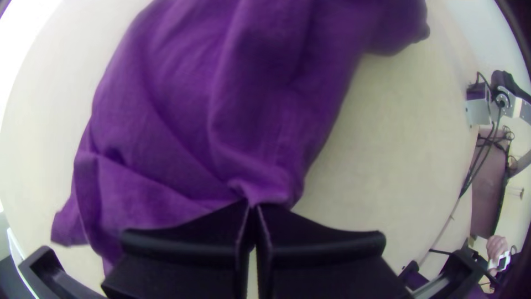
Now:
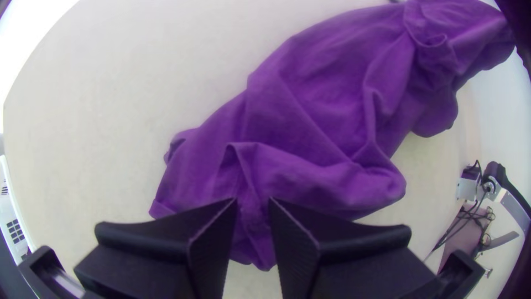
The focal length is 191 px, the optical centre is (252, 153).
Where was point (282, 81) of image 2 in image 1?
[133, 69]
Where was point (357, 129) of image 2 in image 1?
[256, 77]
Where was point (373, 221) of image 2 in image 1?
[360, 193]
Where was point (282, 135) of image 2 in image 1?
[145, 130]
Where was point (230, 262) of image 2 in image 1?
hidden
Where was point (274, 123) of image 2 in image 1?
[132, 120]
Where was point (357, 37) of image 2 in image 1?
out of view
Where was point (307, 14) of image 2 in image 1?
out of view
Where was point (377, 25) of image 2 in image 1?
out of view
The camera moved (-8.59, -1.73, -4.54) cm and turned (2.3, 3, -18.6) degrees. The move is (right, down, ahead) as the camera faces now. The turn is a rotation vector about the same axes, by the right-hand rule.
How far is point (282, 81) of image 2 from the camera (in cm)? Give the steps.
Same point in image 1: (133, 69)
Lens distortion: too large to triangulate
Depth by eye ≈ 14.3 cm
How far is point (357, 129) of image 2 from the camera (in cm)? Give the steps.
Same point in image 1: (256, 77)
Lens distortion: too large to triangulate
Depth by eye ≈ 15.6 cm
